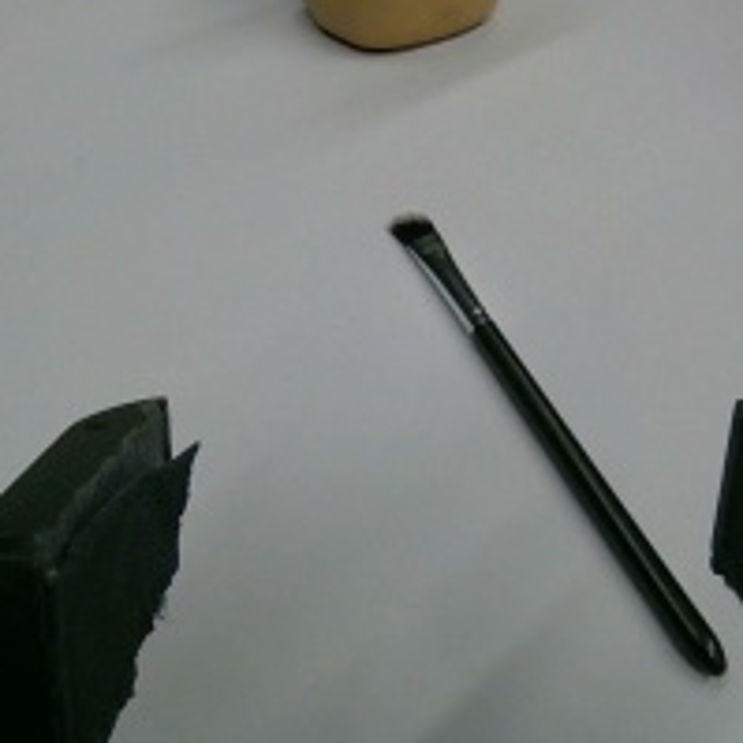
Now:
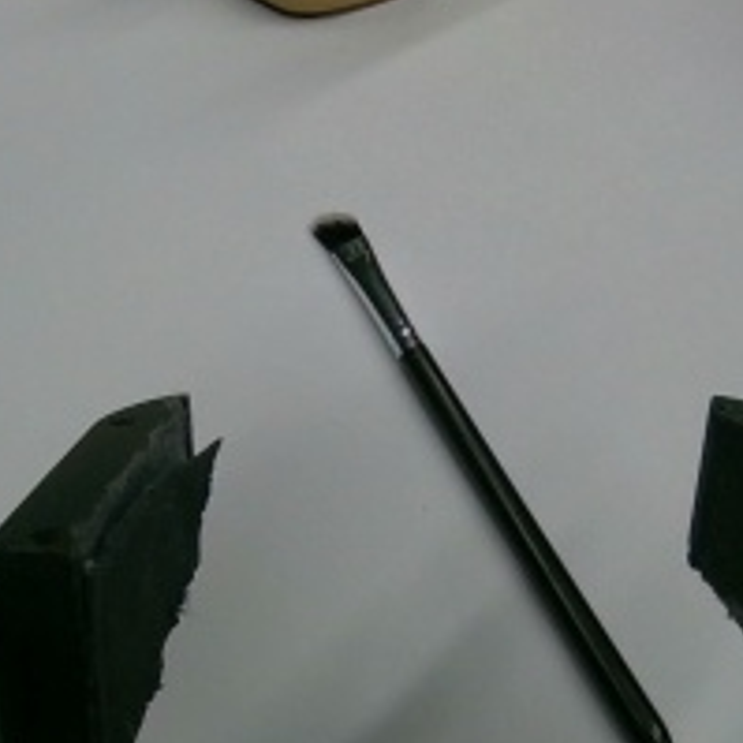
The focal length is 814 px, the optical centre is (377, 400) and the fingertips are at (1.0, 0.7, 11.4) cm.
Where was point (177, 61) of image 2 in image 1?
[262, 89]
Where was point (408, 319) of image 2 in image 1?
[479, 301]
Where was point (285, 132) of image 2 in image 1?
[360, 148]
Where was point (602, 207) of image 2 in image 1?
[652, 216]
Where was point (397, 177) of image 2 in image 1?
[464, 186]
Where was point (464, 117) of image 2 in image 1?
[524, 137]
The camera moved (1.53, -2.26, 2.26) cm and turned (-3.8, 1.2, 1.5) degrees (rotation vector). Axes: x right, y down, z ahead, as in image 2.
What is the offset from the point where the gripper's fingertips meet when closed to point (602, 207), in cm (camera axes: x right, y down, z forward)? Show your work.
Match in image 1: (652, 216)
Lens distortion: small
With the camera's turn undone = (652, 216) rotated by (3.8, -1.2, -1.5) degrees = (632, 153)
Disparity in y = 153 - 207 = -54 px
Pixels from centre = 153 - 400 = -247 px
Depth = (focal length · move down - pixels from centre · move ahead) / disparity = (814 · (-2.26) - (-247) · 2.26) / (-54) = (-1839.64 - (-558.22)) / (-54) = -1281.42 / (-54) = 23.7 cm
Right of the camera = (x - centre x) · depth / focal length = (602 - 377) · 23.7 / 814 = 6.6 cm
Down from the camera = (y - centre y) · depth / focal length = (207 - 400) · 23.7 / 814 = -5.6 cm
From the fingertips = (right, down, depth) - fingertips = (6.6, -5.6, 23.7) - (1.0, 0.7, 11.4) = (5.6, -6.3, 12.3) cm
Between the fingers? no
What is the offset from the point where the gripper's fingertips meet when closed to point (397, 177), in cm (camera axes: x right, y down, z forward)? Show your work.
Match in image 1: (464, 186)
Lens distortion: small
With the camera's turn undone = (464, 186) rotated by (3.8, -1.2, -1.5) degrees = (442, 126)
Disparity in y = 126 - 177 = -51 px
Pixels from centre = 126 - 400 = -274 px
Depth = (focal length · move down - pixels from centre · move ahead) / disparity = (814 · (-2.26) - (-274) · 2.26) / (-51) = (-1839.64 - (-619.24)) / (-51) = -1220.4 / (-51) = 23.9 cm
Right of the camera = (x - centre x) · depth / focal length = (397 - 377) · 23.9 / 814 = 0.6 cm
Down from the camera = (y - centre y) · depth / focal length = (177 - 400) · 23.9 / 814 = -6.5 cm
From the fingertips = (right, down, depth) - fingertips = (0.6, -6.5, 23.9) - (1.0, 0.7, 11.4) = (-0.4, -7.2, 12.5) cm
Between the fingers? no
